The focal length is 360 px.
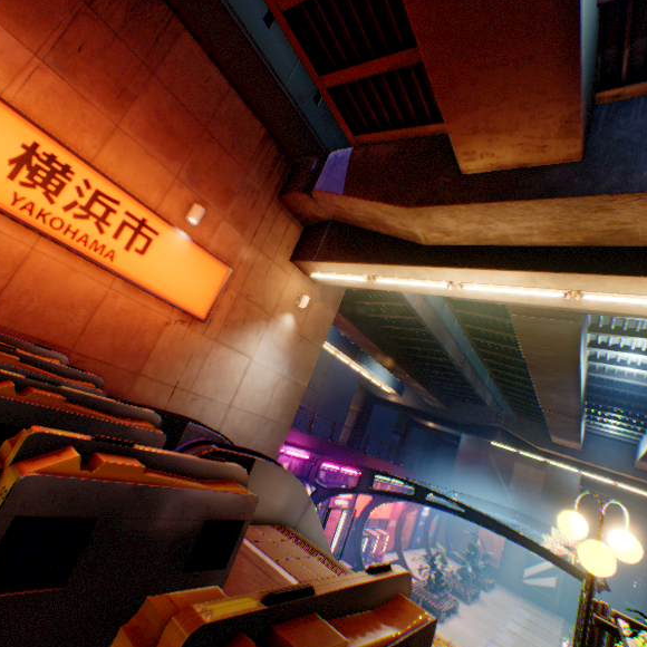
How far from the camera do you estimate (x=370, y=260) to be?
9746 mm

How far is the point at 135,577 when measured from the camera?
8.44 ft

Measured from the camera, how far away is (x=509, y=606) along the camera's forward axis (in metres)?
30.2

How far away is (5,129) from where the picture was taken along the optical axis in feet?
19.5

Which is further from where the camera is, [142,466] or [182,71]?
[182,71]

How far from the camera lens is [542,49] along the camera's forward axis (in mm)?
4873

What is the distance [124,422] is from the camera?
4080 mm

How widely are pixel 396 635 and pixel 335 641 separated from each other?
0.67m

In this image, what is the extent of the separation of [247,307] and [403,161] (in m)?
5.83

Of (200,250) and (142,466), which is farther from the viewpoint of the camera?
(200,250)

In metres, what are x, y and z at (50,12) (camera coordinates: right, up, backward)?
(-4.88, 5.57, -6.30)

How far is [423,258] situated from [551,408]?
18.5 meters

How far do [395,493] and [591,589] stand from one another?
14.8m

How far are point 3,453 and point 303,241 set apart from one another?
10.2 meters

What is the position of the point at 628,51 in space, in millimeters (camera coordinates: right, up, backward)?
(5065, 4519, -5772)

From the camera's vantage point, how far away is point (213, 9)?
8.59 metres

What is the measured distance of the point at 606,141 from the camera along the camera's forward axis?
6025mm

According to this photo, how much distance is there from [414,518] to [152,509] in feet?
126

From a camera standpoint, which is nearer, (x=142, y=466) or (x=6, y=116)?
(x=142, y=466)

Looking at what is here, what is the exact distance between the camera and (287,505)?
6.44 meters

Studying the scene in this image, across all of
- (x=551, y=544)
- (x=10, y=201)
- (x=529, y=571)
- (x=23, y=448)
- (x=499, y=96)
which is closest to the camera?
(x=23, y=448)

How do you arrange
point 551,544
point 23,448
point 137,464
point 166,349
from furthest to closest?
point 551,544, point 166,349, point 137,464, point 23,448

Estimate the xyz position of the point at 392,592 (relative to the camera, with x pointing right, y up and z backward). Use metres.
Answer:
(0.42, -1.63, -2.20)
